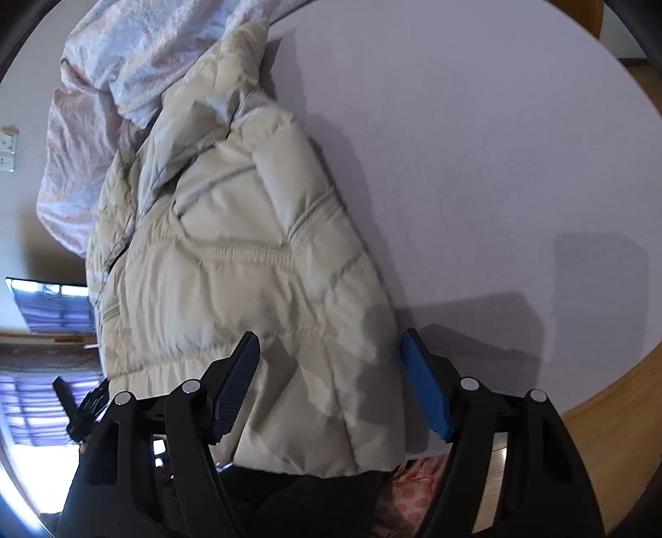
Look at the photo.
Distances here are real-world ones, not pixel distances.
<question>dist the spot at (404, 105) to the spot at (463, 367)? Answer in a sentence.</question>
<answer>That's roughly 6.7 inches.</answer>
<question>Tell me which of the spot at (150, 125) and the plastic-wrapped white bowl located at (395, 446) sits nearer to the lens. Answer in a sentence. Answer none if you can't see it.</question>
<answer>none</answer>
<question>Along the viewing direction, how far away is the jacket located at (232, 290)? Answer in a sentence. Answer none if you can't see it.</question>
<answer>I'd say 5.9 inches.</answer>
